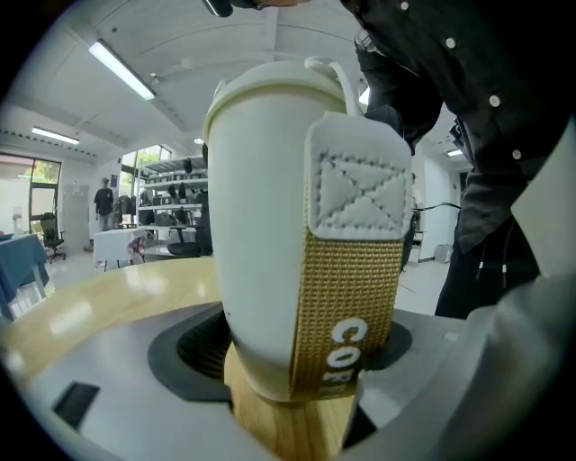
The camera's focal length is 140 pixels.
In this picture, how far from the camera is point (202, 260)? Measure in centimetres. Approx. 34.7 centimetres.
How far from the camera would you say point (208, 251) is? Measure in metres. Approx. 1.673 metres.
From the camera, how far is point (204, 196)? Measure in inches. Approx. 89.2 inches.
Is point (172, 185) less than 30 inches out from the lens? No.
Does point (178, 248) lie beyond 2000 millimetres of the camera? No.
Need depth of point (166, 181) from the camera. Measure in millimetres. Approx. 1976 millimetres.
